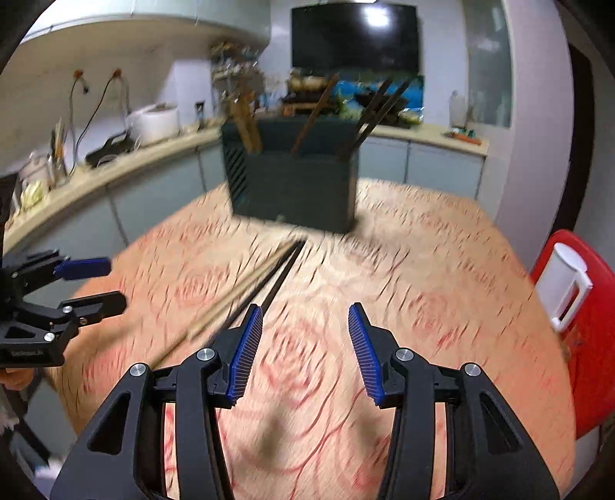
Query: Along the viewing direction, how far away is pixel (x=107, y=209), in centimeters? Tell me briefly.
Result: Pixel (x=107, y=209) has a depth from the camera of 53.1 cm.
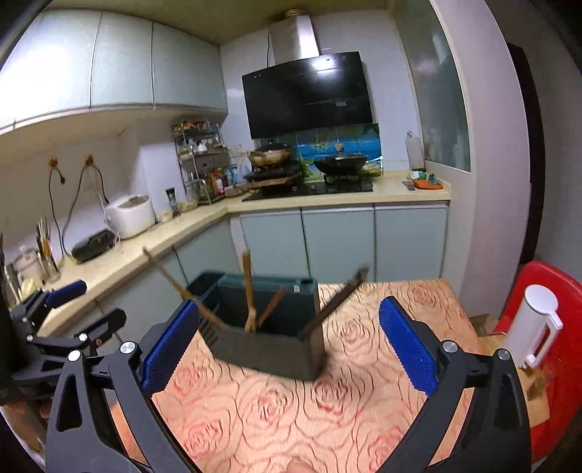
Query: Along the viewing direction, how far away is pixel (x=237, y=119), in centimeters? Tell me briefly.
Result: Pixel (x=237, y=119) has a depth from the camera of 156.2 cm.
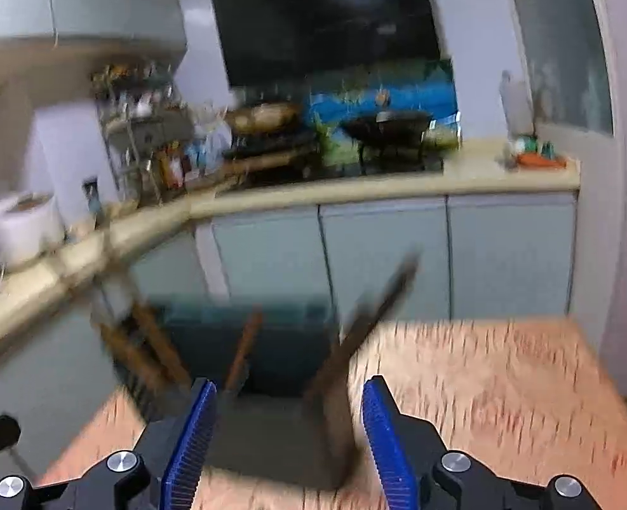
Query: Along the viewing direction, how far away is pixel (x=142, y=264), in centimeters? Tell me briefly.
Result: Pixel (x=142, y=264) has a depth from the camera of 103.6 cm.
